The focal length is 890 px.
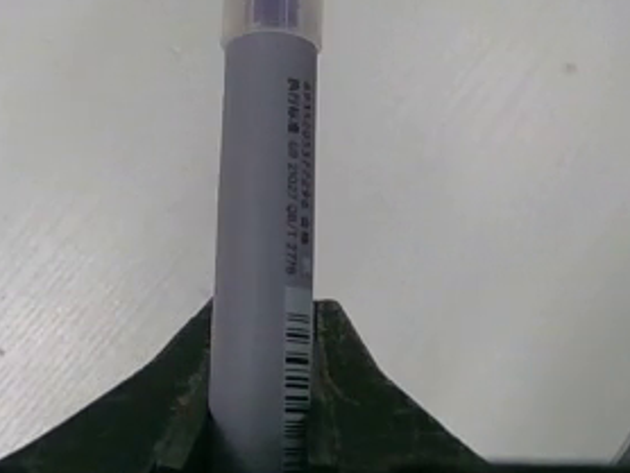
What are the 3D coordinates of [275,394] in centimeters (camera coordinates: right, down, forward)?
(-0.4, 1.7, 9.5)

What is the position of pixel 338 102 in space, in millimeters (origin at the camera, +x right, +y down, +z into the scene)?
(9, -50, 330)

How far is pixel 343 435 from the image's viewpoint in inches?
3.45

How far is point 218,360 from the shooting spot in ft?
0.320

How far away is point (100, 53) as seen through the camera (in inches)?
13.29

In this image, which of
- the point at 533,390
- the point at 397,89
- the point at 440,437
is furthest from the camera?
the point at 397,89

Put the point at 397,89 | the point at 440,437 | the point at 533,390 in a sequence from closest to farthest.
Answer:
the point at 440,437
the point at 533,390
the point at 397,89

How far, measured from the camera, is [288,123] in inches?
3.96

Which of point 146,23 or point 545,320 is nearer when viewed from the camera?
point 545,320

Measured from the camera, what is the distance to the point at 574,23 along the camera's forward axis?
0.332 metres

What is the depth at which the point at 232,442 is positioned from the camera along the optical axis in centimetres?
9.4

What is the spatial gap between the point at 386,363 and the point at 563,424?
0.210ft

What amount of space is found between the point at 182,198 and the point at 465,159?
105 mm

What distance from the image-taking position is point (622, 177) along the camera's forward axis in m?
0.321

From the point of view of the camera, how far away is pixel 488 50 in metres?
0.332

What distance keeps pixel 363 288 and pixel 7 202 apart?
13.6cm

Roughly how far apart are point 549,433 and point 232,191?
237 millimetres

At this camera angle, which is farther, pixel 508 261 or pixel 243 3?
pixel 508 261

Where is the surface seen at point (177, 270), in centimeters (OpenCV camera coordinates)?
(-5.0, 1.2, 32.1)

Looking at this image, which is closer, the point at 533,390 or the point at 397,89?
the point at 533,390

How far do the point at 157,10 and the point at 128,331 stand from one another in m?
0.124

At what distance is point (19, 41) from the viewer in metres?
0.339

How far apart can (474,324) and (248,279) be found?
22.7 cm
